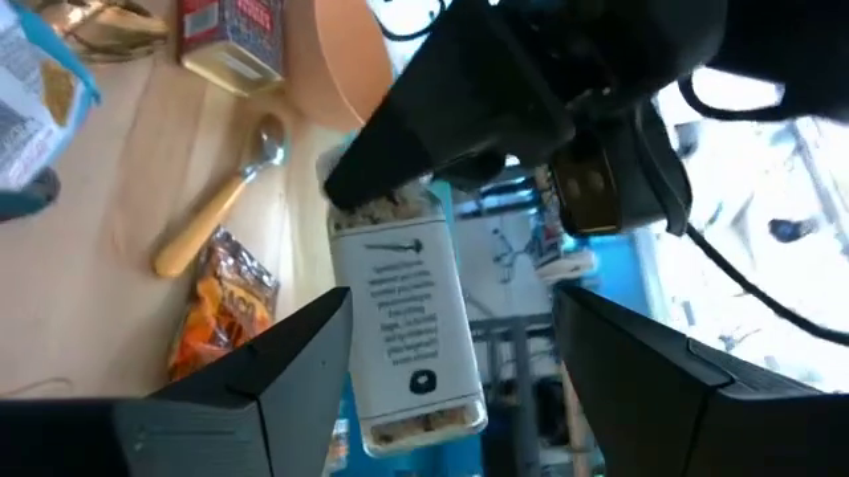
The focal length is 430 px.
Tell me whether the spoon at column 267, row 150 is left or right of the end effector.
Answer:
left
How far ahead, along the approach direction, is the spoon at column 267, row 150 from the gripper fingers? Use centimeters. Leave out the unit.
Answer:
26.1
